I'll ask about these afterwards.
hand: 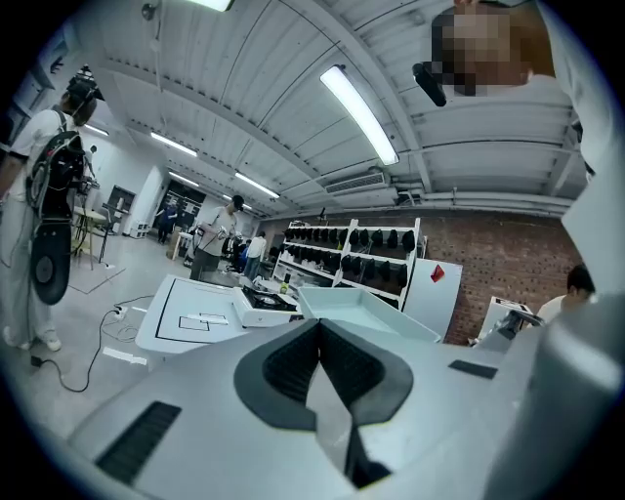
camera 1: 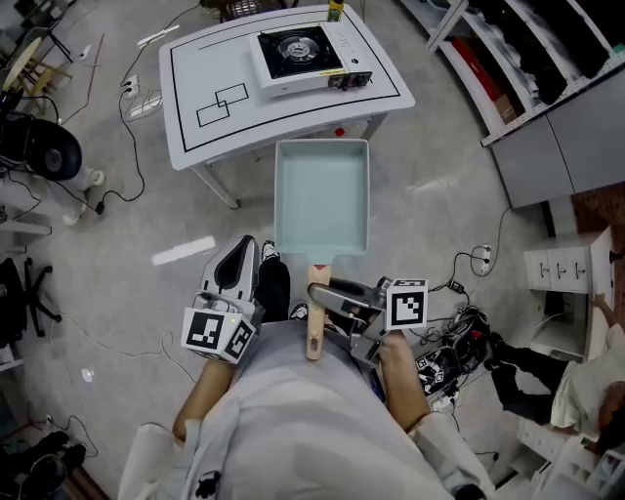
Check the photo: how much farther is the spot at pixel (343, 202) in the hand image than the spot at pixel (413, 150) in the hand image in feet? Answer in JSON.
{"estimate_ft": 5.6}
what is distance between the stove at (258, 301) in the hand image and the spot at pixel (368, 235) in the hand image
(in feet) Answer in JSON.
{"estimate_ft": 6.0}
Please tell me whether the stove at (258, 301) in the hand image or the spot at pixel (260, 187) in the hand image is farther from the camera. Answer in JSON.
{"estimate": "spot at pixel (260, 187) in the hand image"}
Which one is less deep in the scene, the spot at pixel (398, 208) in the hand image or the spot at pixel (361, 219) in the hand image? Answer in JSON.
{"estimate": "spot at pixel (398, 208) in the hand image"}
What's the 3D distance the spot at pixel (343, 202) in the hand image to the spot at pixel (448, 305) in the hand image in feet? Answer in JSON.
{"estimate_ft": 8.5}
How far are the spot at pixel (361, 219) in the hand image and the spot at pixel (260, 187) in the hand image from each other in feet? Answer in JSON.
{"estimate_ft": 8.2}
